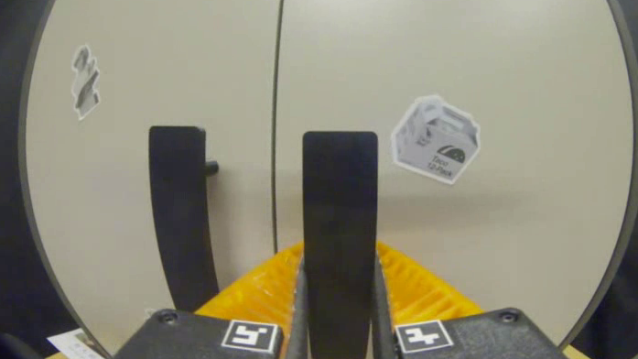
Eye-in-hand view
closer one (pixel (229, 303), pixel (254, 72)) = Pixel (229, 303).
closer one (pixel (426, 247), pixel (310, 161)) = Pixel (310, 161).
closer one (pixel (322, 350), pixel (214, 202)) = Pixel (322, 350).
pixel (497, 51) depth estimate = 12.9cm.
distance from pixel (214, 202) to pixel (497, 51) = 18.9cm.
